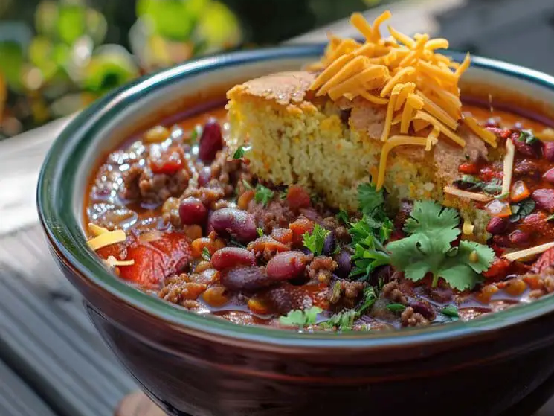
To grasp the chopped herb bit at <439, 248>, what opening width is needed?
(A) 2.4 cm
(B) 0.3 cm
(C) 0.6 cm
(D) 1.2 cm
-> A
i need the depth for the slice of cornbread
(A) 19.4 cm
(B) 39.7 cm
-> B
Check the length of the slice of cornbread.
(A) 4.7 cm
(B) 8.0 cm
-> B
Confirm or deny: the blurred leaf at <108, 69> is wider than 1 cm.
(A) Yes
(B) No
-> A
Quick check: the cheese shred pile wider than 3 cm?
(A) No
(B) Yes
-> B
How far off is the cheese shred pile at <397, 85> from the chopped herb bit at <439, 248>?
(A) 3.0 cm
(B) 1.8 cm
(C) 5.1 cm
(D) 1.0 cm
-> C
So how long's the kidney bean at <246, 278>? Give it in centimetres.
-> 1.4 cm
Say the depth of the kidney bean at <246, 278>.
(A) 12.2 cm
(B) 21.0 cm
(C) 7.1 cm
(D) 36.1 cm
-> D
